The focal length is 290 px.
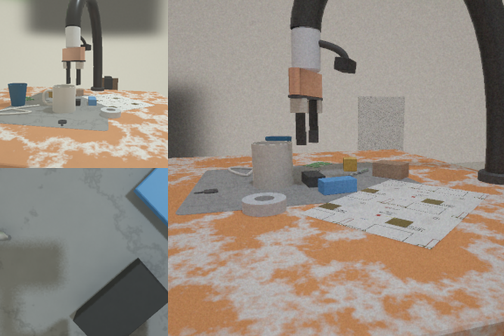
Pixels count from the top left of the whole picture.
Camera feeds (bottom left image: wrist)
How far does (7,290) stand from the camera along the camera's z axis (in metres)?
0.24

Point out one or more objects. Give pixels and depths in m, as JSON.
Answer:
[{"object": "block", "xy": [122, 306], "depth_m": 0.212}]

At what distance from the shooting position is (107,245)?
0.755 feet

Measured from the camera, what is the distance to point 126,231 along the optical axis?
0.23 meters

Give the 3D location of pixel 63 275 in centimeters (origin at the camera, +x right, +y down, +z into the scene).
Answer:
(-1.6, 1.8, 23.7)

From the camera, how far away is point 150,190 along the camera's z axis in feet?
0.64

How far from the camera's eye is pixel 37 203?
0.760ft

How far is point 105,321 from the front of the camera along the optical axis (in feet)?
0.70

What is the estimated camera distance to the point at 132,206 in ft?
0.73

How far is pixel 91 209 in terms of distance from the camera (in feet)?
0.75
